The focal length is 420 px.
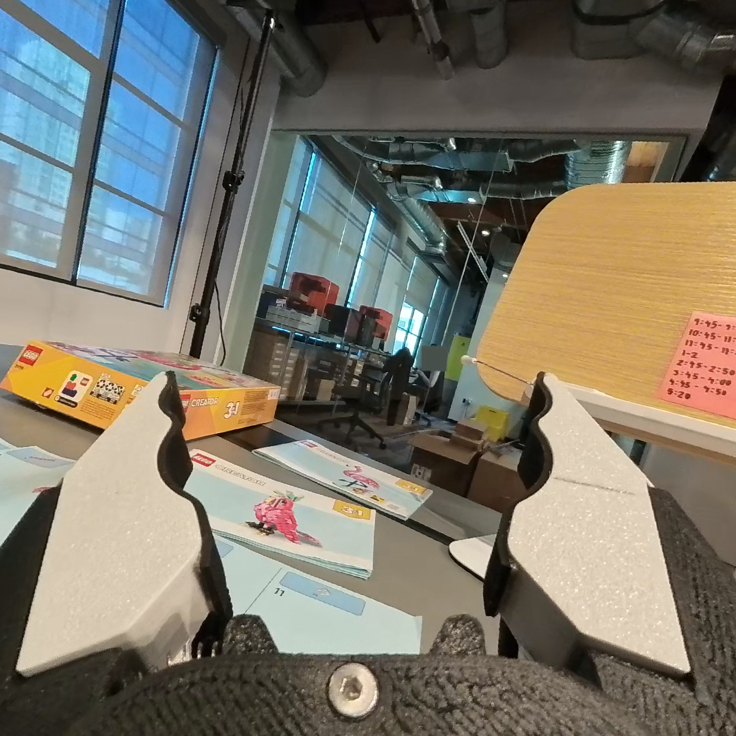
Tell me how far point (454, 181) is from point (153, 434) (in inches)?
192.57

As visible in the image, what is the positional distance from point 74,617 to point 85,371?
0.446 m

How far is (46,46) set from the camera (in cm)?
252.0

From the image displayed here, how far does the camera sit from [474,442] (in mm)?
3005

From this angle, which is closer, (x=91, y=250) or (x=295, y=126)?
(x=91, y=250)

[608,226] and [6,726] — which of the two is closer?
[6,726]

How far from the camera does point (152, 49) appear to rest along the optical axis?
307.2 cm

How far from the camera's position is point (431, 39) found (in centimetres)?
264.2

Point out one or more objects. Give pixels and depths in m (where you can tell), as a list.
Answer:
- orange set box (135, 383)
- white stand (730, 437): 0.282 m

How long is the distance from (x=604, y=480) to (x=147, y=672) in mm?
89

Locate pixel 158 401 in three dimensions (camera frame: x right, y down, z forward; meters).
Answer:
(-0.056, 0.010, 0.109)

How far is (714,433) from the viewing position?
286mm

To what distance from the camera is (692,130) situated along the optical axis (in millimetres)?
2353

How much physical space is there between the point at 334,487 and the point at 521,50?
128.31 inches

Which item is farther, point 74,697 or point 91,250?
point 91,250

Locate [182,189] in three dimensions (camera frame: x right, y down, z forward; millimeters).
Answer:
(-1510, -1421, 3477)

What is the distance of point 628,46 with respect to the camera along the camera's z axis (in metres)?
2.438

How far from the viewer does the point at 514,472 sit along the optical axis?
2.654 meters
